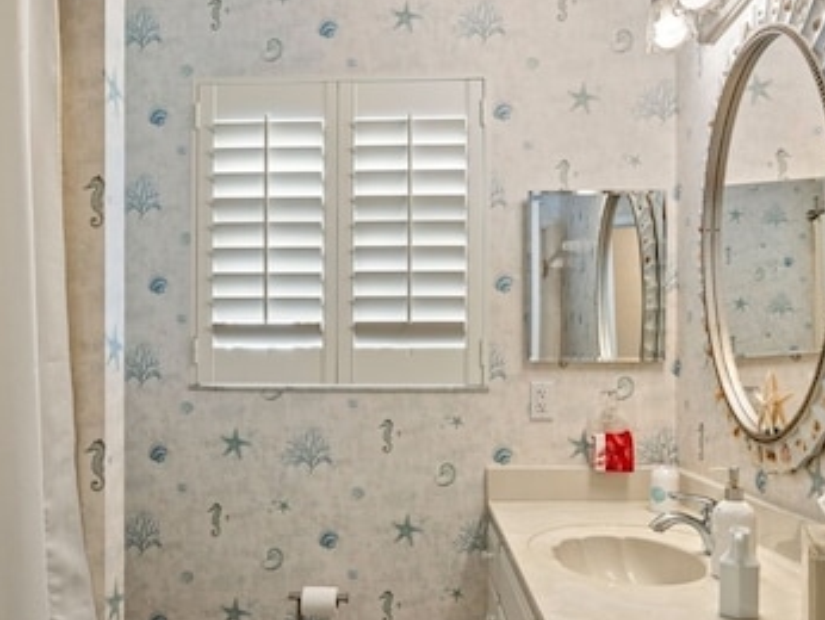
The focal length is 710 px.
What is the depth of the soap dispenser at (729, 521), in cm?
126.8
